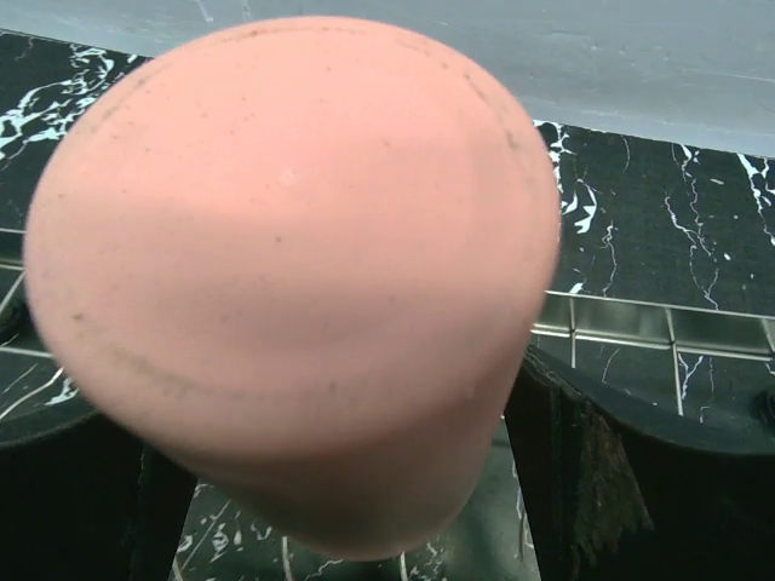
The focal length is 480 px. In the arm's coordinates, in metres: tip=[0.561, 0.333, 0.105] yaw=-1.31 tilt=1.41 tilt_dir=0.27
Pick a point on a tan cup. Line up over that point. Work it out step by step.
Tan cup: at (294, 230)
Going straight down, the gripper lands at: (362, 348)
Offset right in the image ~ -0.003 m
Offset up in the image ~ -0.021 m, ignoring height (the point only appears above the landing spot because of the viewpoint)
Image right, in the arm's axes = (cos(yaw), sin(yaw)) = (cos(-1.31), sin(-1.31)) = (0.258, -0.966)
Image up, in the arm's axes = (-sin(yaw), cos(yaw)) = (0.966, 0.258)
Move = offset right * image right + offset up * image up = -0.003 * (0.258, -0.966) + (-0.021) * (0.966, 0.258) = (-0.021, -0.003) m
Target = tip + move = (0.561, 0.333) + (-0.021, -0.003) = (0.540, 0.330) m
Length of the move = sqrt((-0.021)**2 + (-0.003)**2) = 0.021 m
Already lined up (within 0.02 m)? 0.021 >= 0.02, so no
